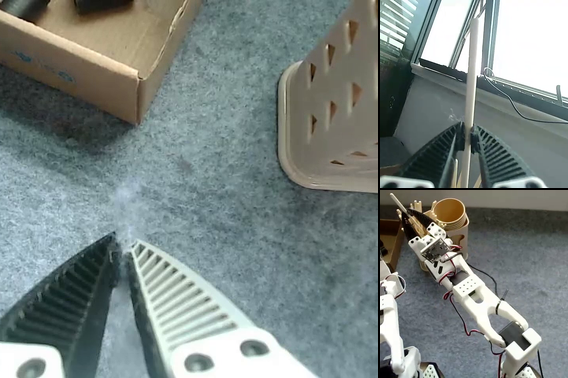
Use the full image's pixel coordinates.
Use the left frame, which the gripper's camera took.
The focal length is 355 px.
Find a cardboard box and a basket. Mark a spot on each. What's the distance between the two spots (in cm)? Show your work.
Cardboard box: pixel (45, 55), depth ≈ 16.0 cm
Basket: pixel (345, 119), depth ≈ 13.9 cm
Offset in the image plane ≈ 12.6 cm
Depth offset = 16.0 - 13.9 = 2.1 cm
Distance = √(offset in the image plane² + depth offset²) = √(12.6² + 2.1²) = 12.8 cm
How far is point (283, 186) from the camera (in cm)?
18.9
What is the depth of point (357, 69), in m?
0.131
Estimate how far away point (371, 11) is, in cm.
12.2
